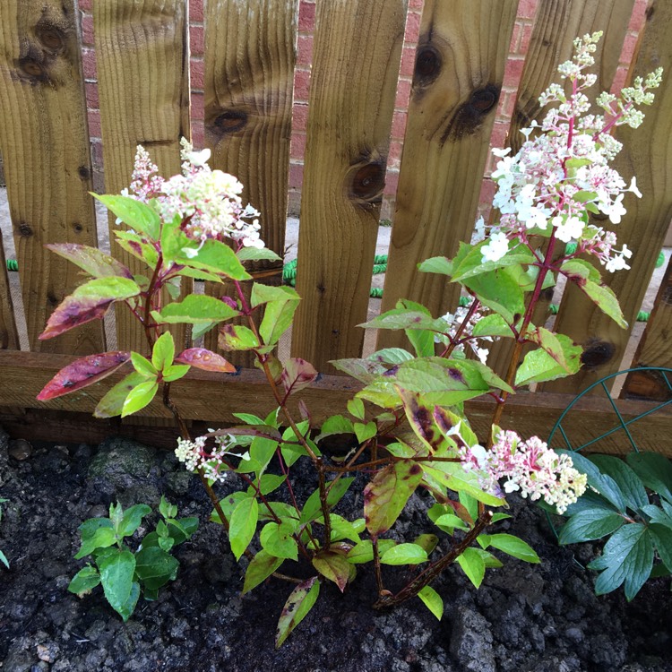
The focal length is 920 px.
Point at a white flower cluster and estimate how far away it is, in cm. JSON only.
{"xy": [569, 168], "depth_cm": 87.3}
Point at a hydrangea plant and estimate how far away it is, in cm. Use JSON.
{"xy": [392, 378], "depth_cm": 92.3}
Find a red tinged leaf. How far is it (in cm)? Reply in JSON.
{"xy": [83, 374], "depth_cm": 90.1}
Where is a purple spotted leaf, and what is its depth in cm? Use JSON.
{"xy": [89, 304], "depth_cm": 84.1}
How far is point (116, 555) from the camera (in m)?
1.170
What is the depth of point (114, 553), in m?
1.175
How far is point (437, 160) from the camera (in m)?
1.334
